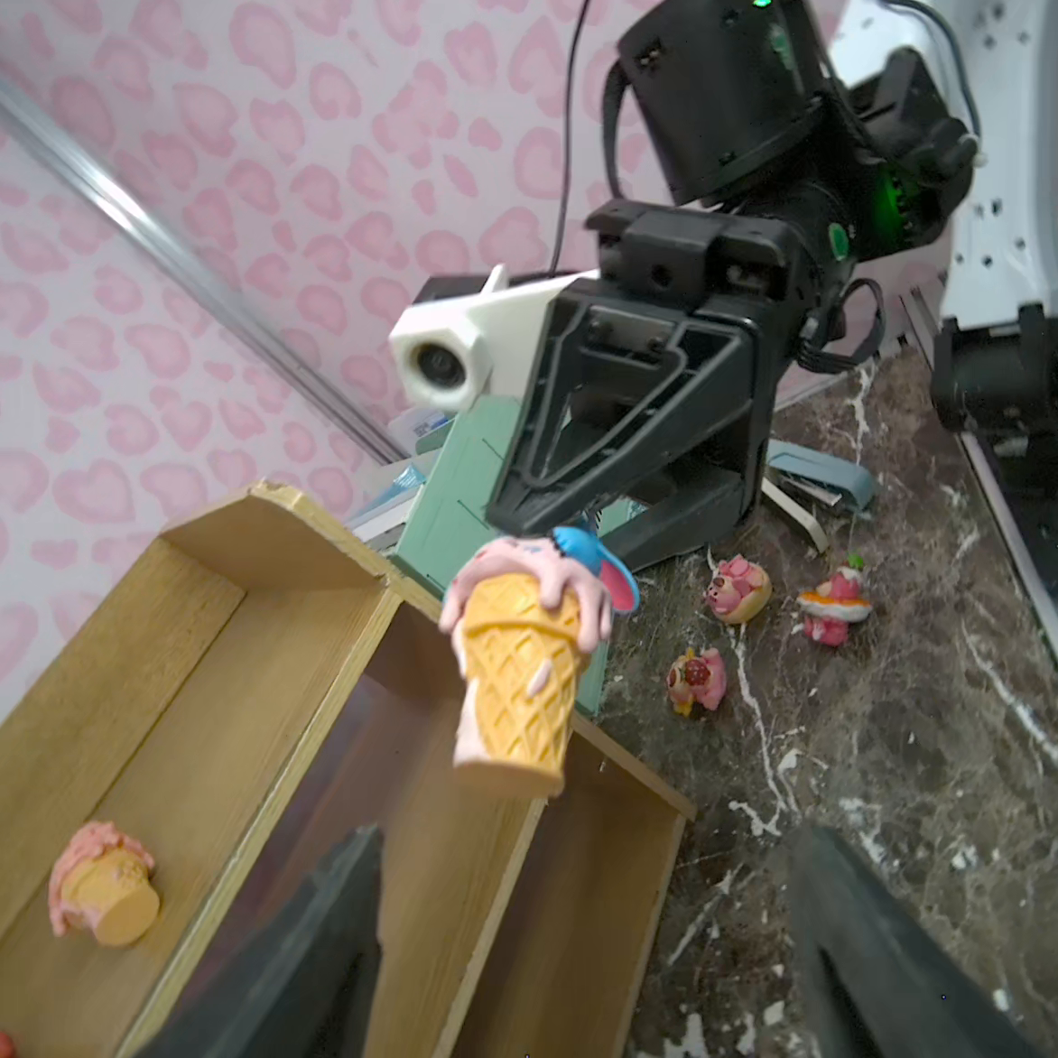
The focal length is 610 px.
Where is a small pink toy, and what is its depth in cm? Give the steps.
Position in the image: (738, 593)
Opposite edges: (721, 621), (754, 563)
Apparent span = √((754 - 721)² + (621 - 563)²) = 67 px
Actual span ≈ 5.9 cm
Distance = focal length · actual span / apparent span = 610 · 5.9 / 67 = 53.7 cm
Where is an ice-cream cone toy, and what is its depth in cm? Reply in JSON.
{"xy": [100, 879], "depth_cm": 27.3}
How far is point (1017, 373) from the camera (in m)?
0.386
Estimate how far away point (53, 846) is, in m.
0.406
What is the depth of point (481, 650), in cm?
13.4
